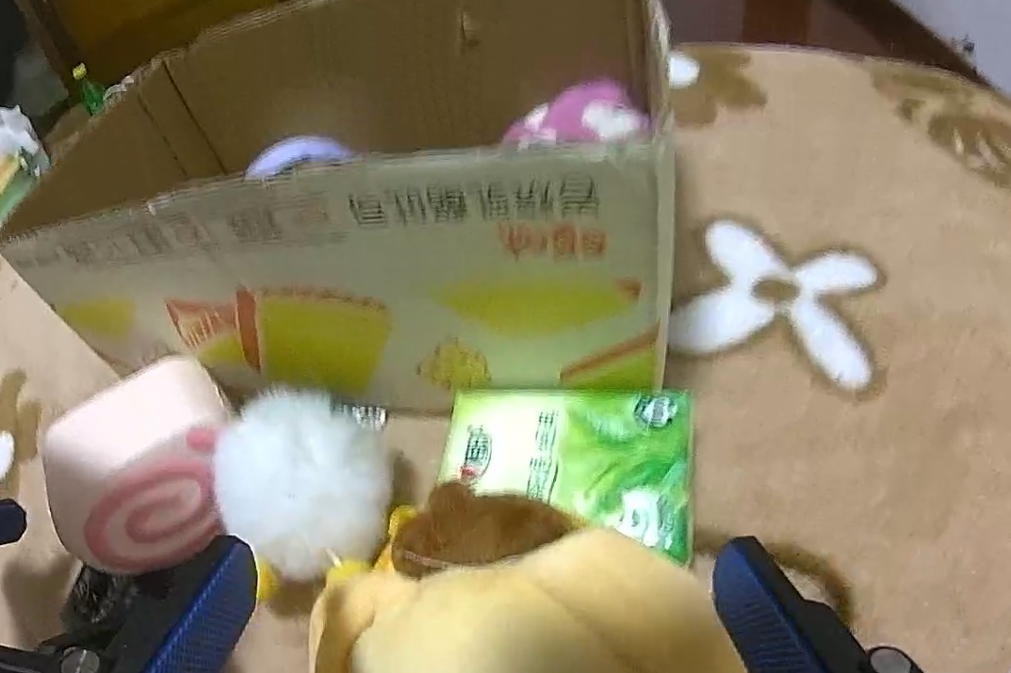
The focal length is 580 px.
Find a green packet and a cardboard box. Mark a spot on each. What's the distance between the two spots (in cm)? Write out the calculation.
Green packet: pixel (611, 457), depth ~ 15.7 cm
Cardboard box: pixel (443, 262), depth ~ 14.0 cm
Gap in the image plane ~ 6.7 cm
Depth gap = 15.7 - 14.0 = 1.7 cm
Straight-line distance = sqrt(gap in the image plane**2 + depth gap**2) = sqrt(6.7**2 + 1.7**2) = 6.9 cm
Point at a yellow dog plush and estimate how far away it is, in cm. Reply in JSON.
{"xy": [559, 657], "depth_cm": 10.8}
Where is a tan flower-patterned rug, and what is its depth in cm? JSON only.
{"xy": [967, 402], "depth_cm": 16.1}
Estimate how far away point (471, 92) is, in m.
0.24
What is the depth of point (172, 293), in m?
0.17
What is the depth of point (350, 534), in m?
0.17
